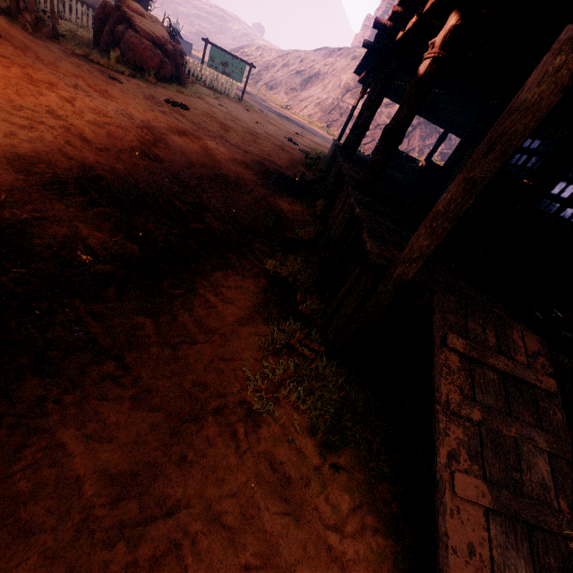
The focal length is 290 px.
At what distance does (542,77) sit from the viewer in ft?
4.66

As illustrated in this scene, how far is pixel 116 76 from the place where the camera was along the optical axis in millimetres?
8875

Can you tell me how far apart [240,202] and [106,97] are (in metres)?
4.76

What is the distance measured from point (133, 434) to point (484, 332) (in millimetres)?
2465

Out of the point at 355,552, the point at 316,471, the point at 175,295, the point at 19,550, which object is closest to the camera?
the point at 19,550

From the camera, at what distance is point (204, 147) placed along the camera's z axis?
654 centimetres

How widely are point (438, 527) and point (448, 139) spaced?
51150 millimetres

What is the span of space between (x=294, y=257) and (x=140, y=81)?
10.3 meters

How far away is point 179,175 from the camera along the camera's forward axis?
15.1ft

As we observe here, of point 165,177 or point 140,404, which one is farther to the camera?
point 165,177

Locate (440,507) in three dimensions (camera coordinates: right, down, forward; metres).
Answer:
(0.79, 1.14, 1.47)

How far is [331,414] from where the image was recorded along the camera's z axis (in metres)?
2.11

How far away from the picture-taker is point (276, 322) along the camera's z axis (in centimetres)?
268

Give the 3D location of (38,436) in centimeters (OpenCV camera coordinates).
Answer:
(-116, 70, 134)

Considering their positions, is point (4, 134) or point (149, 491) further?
point (4, 134)

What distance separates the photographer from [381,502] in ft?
5.79

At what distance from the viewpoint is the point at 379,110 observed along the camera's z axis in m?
39.8

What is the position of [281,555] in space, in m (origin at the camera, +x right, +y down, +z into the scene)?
(-0.02, 1.28, 1.36)

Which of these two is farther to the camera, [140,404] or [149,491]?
[140,404]

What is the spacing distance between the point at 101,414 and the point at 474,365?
2361 millimetres

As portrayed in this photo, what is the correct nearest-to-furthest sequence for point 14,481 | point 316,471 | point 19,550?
point 19,550 → point 14,481 → point 316,471

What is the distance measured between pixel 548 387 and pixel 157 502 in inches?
104

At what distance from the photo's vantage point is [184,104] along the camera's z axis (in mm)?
10031
